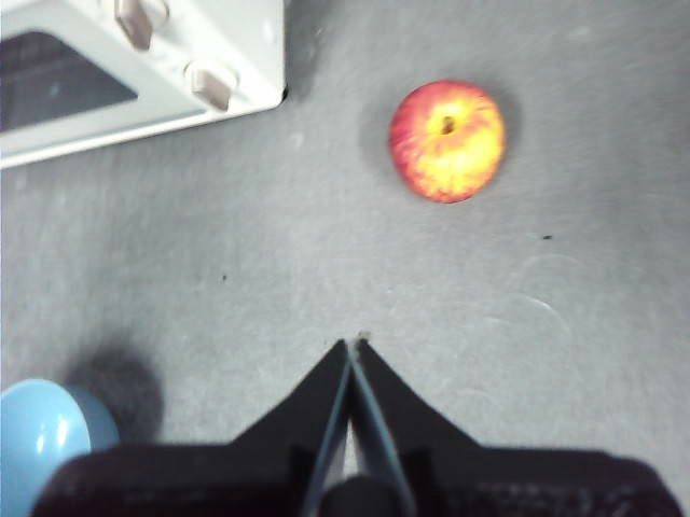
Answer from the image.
Query: Estimate the apple's real width, not how big it looks in the image. Report lengths in centimeters. Just the number.
Result: 7.2
Query: Depth to the apple, please. Report lengths in centimeters. Just the number.
Result: 29.8
